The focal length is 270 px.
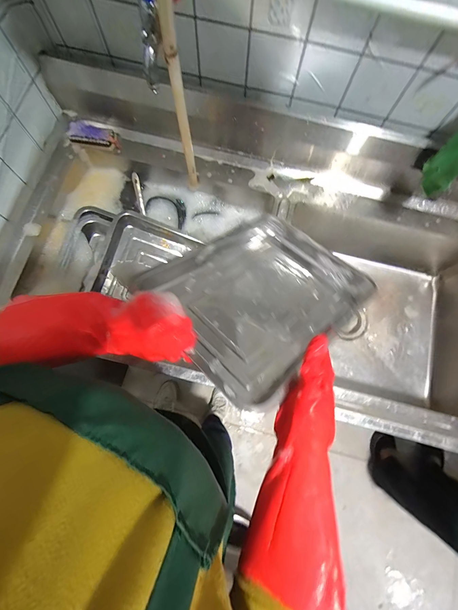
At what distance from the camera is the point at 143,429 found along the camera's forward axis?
0.251 metres

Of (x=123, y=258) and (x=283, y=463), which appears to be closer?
(x=283, y=463)

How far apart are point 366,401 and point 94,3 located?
0.970m

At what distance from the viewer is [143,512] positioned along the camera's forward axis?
195mm

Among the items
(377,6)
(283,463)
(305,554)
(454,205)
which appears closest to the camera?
(305,554)

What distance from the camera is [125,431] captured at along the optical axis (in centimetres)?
23.5

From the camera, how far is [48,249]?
642mm

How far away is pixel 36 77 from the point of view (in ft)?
2.106

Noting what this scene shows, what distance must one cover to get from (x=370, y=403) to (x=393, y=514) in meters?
0.976

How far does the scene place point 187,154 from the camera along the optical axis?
59.4cm

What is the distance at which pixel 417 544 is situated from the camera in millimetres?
1108

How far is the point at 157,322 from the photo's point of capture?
1.138 feet

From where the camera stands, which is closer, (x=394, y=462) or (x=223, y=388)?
(x=223, y=388)

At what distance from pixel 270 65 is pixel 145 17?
0.265 meters

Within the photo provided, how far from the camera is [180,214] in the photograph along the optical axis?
2.424 feet

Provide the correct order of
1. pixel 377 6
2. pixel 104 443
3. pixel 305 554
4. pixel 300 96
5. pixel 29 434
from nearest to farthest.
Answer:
pixel 29 434
pixel 104 443
pixel 305 554
pixel 377 6
pixel 300 96

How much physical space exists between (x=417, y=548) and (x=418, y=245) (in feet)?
4.046

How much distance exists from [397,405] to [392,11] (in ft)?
2.214

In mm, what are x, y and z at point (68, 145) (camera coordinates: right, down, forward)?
(-402, -400, 684)

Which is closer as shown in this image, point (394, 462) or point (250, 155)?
point (250, 155)

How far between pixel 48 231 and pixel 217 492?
652 mm

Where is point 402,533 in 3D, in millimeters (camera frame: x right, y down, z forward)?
(717, 942, 1125)

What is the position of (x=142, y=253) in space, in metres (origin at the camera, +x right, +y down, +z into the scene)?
(-0.222, -0.133, 0.703)
